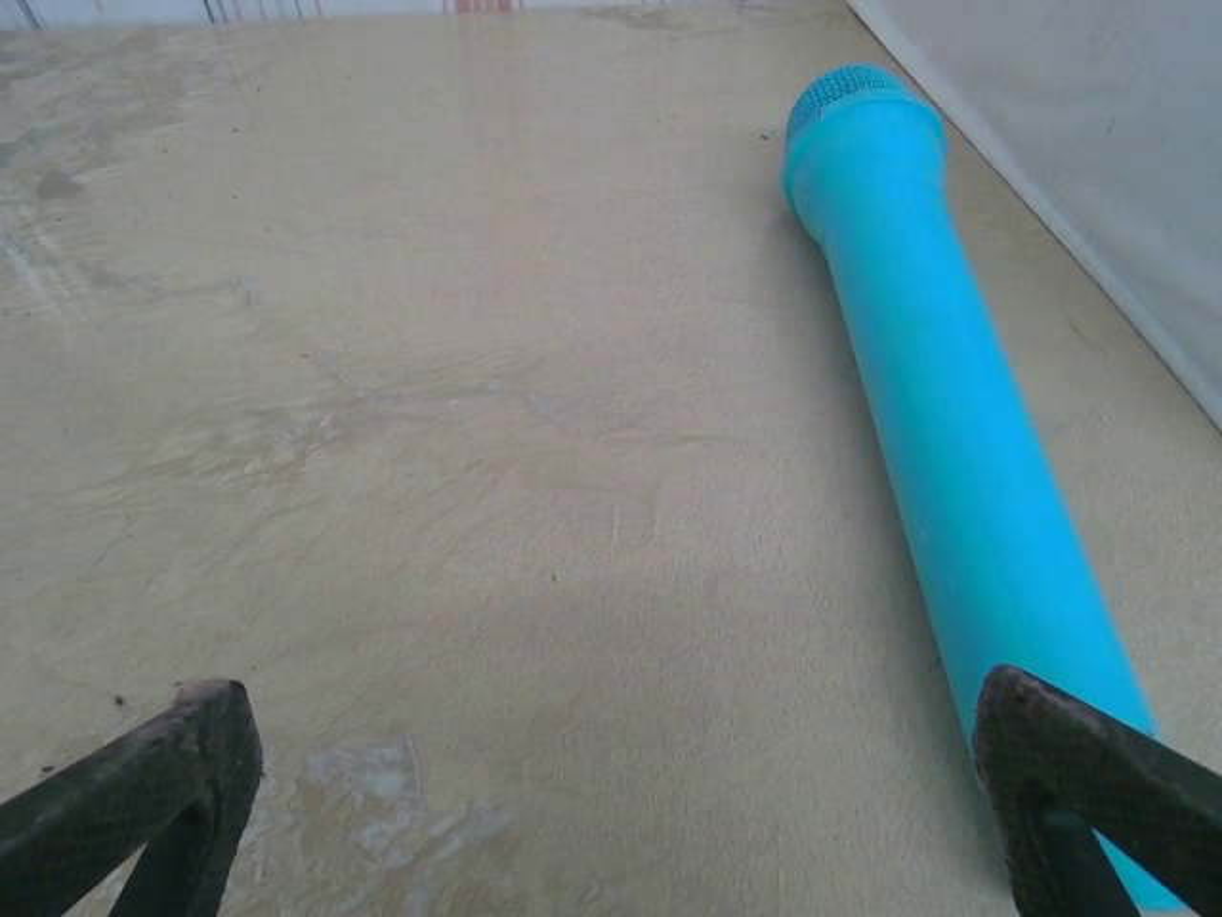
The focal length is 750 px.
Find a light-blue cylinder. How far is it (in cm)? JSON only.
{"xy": [1007, 581], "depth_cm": 14.2}
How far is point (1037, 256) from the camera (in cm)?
24.9
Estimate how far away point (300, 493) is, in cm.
18.7
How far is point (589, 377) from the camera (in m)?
0.212
